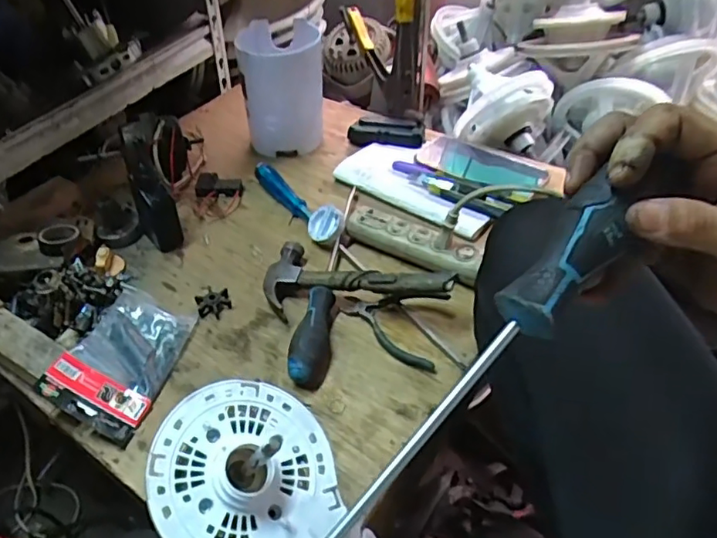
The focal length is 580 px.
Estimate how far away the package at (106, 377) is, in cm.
58.5
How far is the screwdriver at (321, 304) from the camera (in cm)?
65.8
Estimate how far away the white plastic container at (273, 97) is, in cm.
84.1
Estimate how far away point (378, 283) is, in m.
0.596
